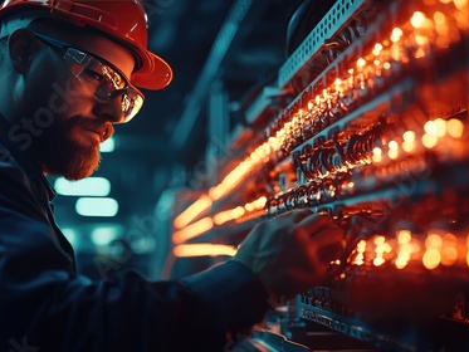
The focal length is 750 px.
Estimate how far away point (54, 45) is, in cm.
87.8
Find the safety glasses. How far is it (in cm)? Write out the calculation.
Pixel: (101, 78)
Edges: (32, 32), (138, 110)
Size in the image = √((138 − 32)² + (110 − 32)²) = 132 px
True size ≈ 15.6 cm
Distance from the camera = focal length × true size ÷ size in the image = 750 × 15.6 ÷ 132 = 88.6 cm
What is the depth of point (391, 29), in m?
0.68
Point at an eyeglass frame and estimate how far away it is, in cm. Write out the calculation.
Pixel: (101, 62)
Edges: (29, 30), (141, 107)
Size in the image = √((141 − 29)² + (107 − 30)²) = 136 px
True size ≈ 15.8 cm
Distance from the camera = focal length × true size ÷ size in the image = 750 × 15.8 ÷ 136 = 87.1 cm
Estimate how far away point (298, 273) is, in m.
0.67
